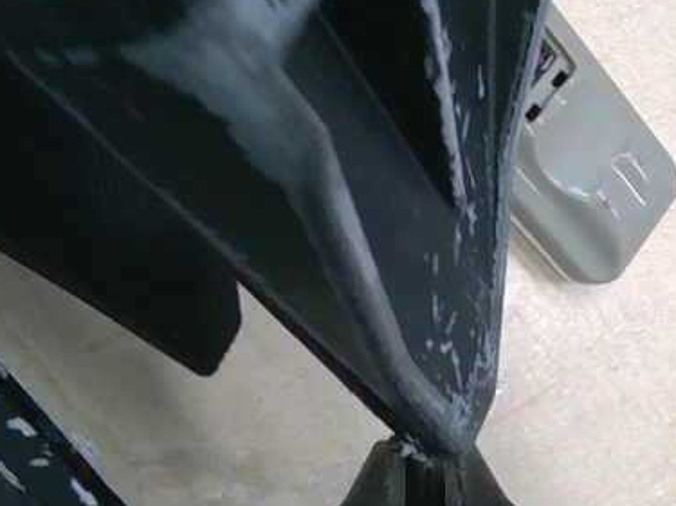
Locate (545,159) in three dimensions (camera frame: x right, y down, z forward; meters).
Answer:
(0.055, -0.025, 0.205)

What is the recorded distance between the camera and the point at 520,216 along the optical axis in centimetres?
21.5

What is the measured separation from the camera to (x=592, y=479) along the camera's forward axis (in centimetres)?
23.7

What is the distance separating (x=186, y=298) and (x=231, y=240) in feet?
0.241

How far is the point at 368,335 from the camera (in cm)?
7.7

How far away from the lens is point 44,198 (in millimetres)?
120

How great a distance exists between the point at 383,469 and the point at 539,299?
4.89 inches

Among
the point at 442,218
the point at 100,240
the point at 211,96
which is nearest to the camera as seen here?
the point at 211,96

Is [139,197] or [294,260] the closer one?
[294,260]

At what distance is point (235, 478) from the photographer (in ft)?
0.651

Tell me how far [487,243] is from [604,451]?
0.168 metres

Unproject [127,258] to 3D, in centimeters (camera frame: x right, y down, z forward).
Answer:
(-3.3, 0.1, 13.0)

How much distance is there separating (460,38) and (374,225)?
0.021 m

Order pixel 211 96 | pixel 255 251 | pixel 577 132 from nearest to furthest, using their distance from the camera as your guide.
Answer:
1. pixel 211 96
2. pixel 255 251
3. pixel 577 132

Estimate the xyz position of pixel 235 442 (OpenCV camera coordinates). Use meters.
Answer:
(-0.025, 0.048, 0.199)

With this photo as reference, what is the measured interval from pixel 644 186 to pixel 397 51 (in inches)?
6.57

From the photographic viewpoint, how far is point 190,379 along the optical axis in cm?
19.5

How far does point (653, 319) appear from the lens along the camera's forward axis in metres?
0.246

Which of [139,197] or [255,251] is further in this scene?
[139,197]

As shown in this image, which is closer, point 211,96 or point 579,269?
point 211,96

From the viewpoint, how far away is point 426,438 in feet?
0.342

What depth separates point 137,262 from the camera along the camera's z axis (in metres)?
0.132

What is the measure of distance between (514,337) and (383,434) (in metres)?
0.050
